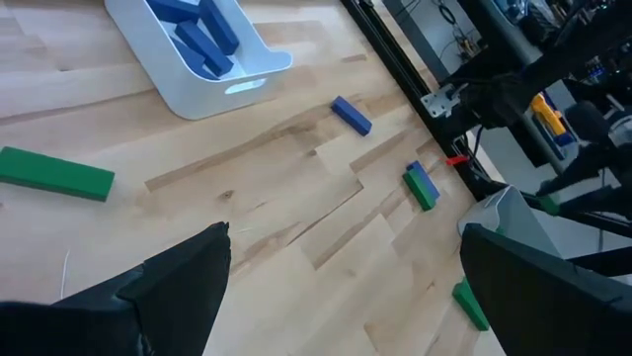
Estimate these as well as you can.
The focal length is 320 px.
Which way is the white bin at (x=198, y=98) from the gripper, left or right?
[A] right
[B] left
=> B
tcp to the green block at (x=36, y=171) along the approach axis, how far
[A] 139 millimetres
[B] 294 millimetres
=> A
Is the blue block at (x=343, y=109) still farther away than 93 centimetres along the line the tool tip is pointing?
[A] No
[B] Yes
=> A
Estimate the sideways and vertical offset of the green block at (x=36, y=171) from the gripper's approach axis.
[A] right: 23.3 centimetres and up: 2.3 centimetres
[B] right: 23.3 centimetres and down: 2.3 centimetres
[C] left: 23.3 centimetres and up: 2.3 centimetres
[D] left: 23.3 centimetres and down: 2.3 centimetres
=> D
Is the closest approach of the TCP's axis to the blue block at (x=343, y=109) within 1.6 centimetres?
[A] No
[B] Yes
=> A
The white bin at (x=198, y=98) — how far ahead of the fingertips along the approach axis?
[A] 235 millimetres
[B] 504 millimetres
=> A
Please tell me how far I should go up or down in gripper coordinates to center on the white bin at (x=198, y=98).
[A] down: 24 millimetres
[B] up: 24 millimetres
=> B
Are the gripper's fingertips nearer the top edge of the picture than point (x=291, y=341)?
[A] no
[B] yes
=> B
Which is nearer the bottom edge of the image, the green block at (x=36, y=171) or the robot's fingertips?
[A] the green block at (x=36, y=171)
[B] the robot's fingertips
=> B
